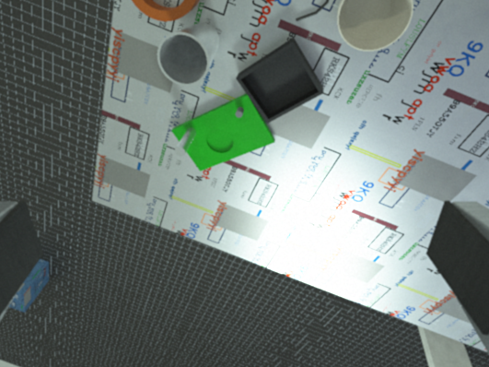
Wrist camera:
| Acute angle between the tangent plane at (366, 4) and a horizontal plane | 0 deg |
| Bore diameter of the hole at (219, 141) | 5 centimetres |
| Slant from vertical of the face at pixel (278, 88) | 90 deg |
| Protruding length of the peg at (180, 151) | 6 centimetres |
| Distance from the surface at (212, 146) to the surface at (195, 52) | 16 centimetres |
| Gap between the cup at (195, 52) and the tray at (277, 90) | 4 centimetres |
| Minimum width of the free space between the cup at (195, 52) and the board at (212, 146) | 8 centimetres |
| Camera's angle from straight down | 39 deg |
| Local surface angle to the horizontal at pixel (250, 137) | 0 deg |
